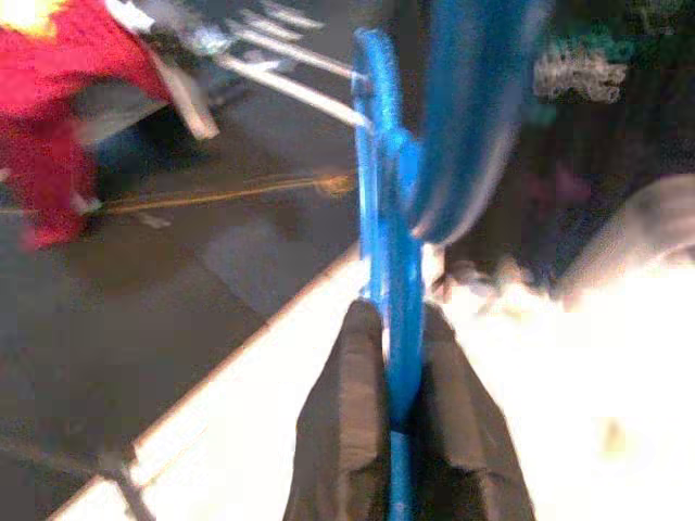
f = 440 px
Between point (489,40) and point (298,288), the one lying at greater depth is point (298,288).
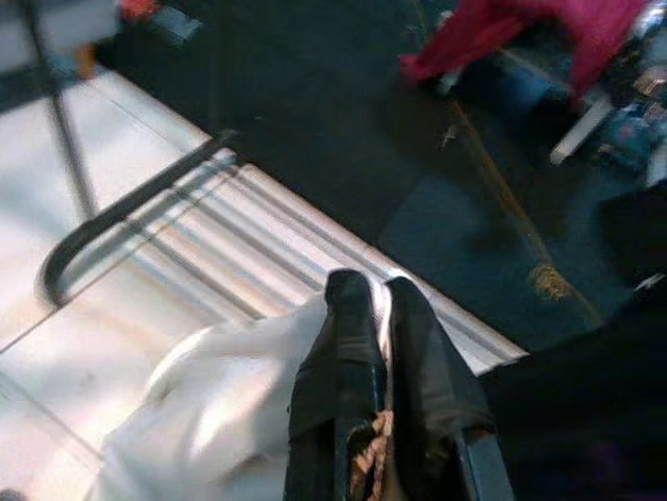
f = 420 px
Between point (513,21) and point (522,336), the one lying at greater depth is point (513,21).
